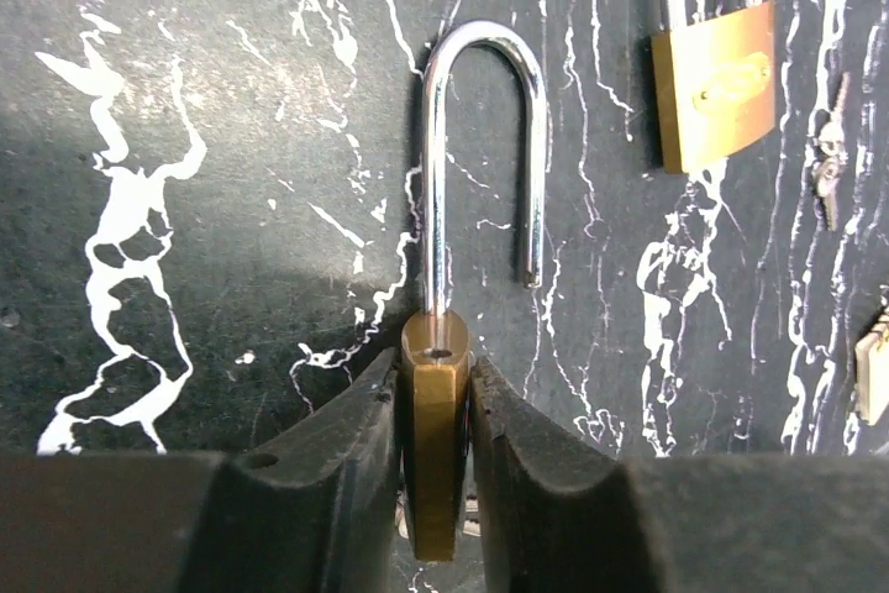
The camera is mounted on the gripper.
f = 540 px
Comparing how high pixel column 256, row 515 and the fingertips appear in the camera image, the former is lower.
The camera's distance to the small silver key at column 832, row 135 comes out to 286 mm.
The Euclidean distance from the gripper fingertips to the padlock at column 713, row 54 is 152 mm.
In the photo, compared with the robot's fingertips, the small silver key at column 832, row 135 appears higher.
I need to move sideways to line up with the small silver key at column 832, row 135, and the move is 213 mm to the right.
